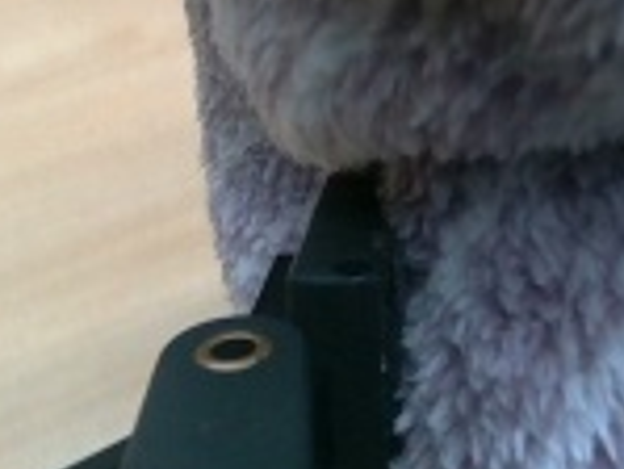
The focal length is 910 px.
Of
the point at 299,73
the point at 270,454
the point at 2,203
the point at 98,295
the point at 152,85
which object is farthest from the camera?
the point at 152,85

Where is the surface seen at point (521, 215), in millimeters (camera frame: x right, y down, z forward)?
(18, -2, 77)

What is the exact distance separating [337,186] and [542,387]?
0.030 m

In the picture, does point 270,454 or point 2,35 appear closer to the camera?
point 270,454

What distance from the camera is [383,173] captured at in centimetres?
8.8

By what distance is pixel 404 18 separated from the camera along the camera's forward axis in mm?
76

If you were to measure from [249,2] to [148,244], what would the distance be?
15.9 cm

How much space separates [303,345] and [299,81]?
2.5cm

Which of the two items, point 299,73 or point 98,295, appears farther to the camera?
point 98,295

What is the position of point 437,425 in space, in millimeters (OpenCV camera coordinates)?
(11, 16, 76)

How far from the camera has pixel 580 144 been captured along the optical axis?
0.242 feet

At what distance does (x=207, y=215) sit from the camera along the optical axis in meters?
0.248

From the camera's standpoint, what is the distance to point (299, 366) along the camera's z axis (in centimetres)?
7.2

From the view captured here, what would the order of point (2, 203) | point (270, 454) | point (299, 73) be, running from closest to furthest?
1. point (270, 454)
2. point (299, 73)
3. point (2, 203)

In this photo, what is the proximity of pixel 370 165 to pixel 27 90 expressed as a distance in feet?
0.733

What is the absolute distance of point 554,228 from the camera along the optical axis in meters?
0.076

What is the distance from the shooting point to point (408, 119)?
3.10 inches

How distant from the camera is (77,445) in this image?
7.58 inches

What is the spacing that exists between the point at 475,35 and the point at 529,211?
0.016 metres

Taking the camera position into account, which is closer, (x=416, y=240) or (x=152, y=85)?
(x=416, y=240)

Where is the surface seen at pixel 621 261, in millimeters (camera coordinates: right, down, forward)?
(26, 2, 74)

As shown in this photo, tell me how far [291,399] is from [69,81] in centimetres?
24.7

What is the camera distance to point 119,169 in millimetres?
261
